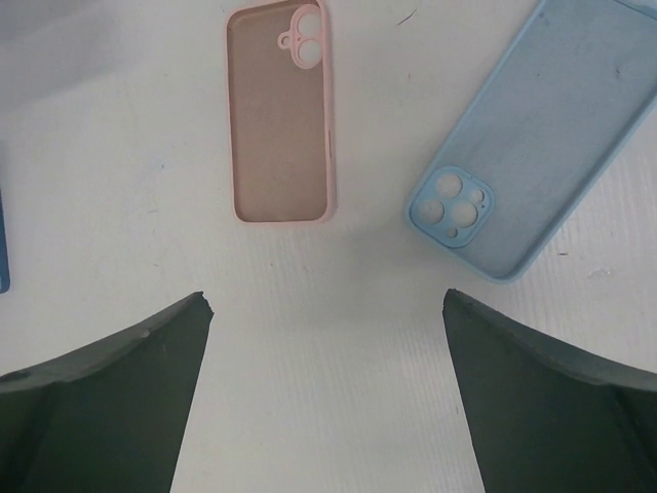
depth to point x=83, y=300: 0.351 m
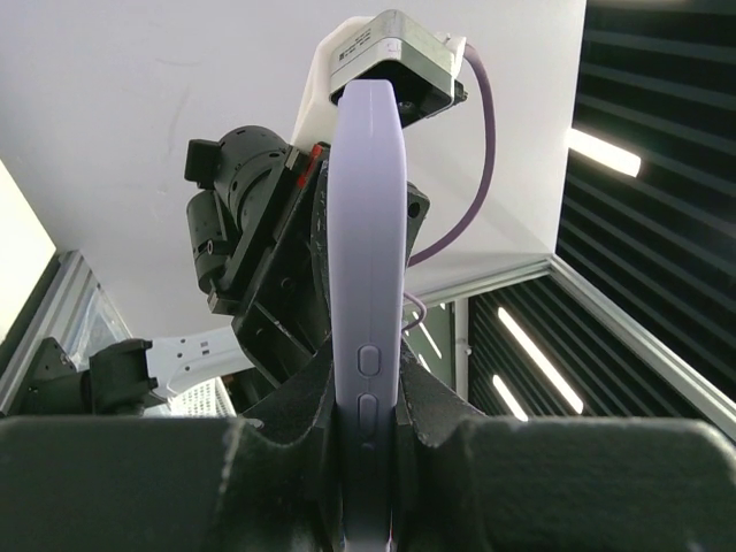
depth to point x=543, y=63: 0.757 m
